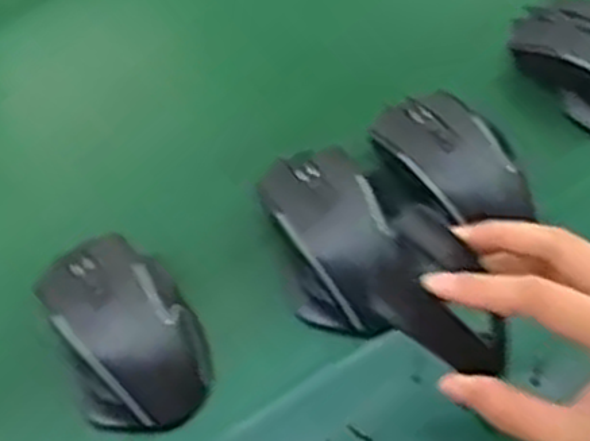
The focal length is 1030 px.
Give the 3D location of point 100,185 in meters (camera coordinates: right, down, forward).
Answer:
(-0.168, -0.031, 0.889)

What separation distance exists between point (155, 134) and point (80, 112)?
0.221 feet

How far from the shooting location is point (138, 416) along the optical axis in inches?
21.33

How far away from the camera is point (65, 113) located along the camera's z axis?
86.7 centimetres

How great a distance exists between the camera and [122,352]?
1.776 feet

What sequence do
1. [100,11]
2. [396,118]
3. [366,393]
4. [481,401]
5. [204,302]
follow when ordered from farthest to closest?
[204,302]
[100,11]
[396,118]
[366,393]
[481,401]

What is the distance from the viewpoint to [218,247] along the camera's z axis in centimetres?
92.2

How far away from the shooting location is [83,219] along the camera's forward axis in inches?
35.06

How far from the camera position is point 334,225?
0.56 meters

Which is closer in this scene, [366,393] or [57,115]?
[366,393]

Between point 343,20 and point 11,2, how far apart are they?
0.922 feet

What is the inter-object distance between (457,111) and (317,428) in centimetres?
19.9

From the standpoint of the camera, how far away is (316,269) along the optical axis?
1.836 feet

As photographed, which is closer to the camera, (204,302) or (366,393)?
(366,393)

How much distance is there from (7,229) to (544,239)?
56.3 centimetres

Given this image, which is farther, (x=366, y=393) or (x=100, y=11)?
(x=100, y=11)

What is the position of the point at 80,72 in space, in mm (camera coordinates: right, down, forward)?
(-181, -125, 856)

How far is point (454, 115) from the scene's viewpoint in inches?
23.56

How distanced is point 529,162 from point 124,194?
347 millimetres

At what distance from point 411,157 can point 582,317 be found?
0.661ft

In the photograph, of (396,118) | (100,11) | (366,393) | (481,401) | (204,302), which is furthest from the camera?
(204,302)

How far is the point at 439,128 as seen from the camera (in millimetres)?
590

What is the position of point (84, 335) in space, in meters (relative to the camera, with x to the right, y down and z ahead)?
(-0.111, 0.059, 0.548)
